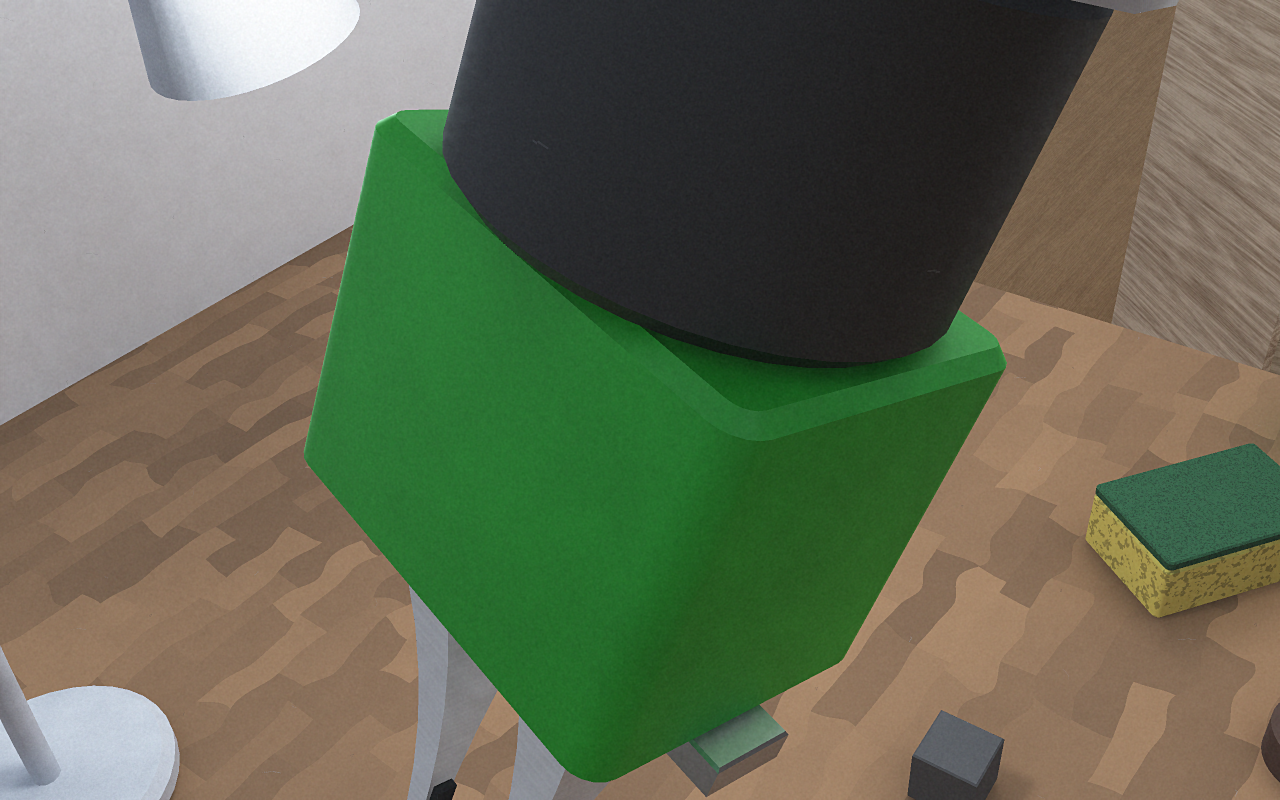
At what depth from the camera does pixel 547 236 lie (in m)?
0.140

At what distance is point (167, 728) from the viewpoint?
0.619 metres

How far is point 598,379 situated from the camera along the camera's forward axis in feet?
0.480

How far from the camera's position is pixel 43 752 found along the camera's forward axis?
58.3cm

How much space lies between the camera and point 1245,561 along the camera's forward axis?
0.653 meters

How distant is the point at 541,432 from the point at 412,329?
0.028 meters

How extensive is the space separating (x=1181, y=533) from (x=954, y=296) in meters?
0.560

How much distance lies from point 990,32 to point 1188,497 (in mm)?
611

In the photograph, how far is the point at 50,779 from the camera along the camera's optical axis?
592 mm

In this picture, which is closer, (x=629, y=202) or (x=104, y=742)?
(x=629, y=202)

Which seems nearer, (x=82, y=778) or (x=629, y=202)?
(x=629, y=202)

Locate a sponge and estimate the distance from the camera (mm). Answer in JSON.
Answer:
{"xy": [1192, 529], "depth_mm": 653}

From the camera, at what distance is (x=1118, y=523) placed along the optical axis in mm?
671

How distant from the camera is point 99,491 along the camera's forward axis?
0.788 m

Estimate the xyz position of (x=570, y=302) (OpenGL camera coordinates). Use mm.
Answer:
(-8, 11, -147)

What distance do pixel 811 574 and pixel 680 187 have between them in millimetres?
61

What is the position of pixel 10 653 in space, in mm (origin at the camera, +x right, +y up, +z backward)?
(-339, -136, -684)
